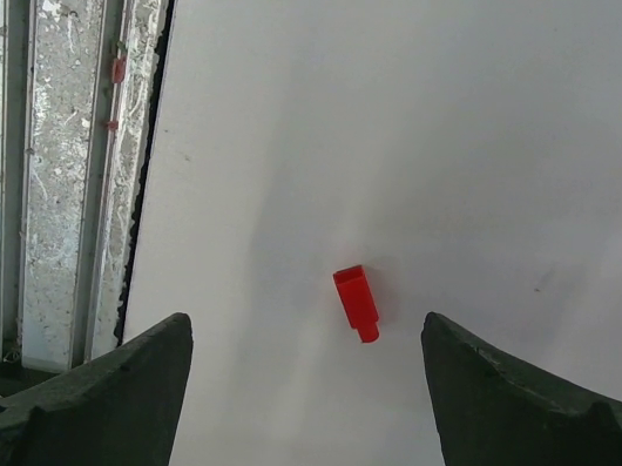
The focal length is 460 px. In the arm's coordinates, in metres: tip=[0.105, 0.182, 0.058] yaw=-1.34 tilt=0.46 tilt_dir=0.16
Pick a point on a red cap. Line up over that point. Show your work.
Red cap: at (351, 283)
Going straight down, the gripper lands at: (302, 260)
Gap right in the image ≈ 0.020 m
Gap up in the image ≈ -0.007 m
Image right, in the arm's axes = (cos(yaw), sin(yaw)) = (cos(-1.34), sin(-1.34)) = (0.229, -0.973)
Image up, in the arm's axes = (-sin(yaw), cos(yaw)) = (0.973, 0.229)
Move = gap right × image right + gap up × image up = 0.020 × (0.229, -0.973) + (-0.007) × (0.973, 0.229) = (-0.002, -0.021) m
Target = tip + move = (0.105, 0.182) + (-0.002, -0.021) = (0.103, 0.161) m
Distance to move = √((-0.002)² + (-0.021)²) = 0.021 m
Lined up already (within 0.02 m)? 0.021 ≥ 0.02, so no
